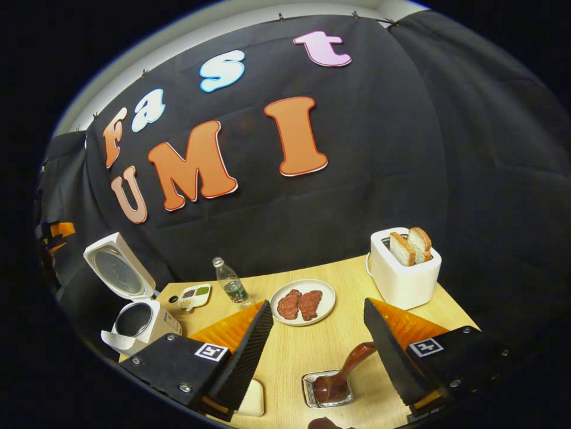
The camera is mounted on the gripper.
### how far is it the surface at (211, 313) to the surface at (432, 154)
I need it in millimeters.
1084 mm

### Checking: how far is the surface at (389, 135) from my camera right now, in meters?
0.562 m

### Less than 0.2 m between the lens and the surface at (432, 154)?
no

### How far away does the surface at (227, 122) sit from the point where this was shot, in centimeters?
59.2 cm

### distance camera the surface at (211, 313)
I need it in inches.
22.2 in

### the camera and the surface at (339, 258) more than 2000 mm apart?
no

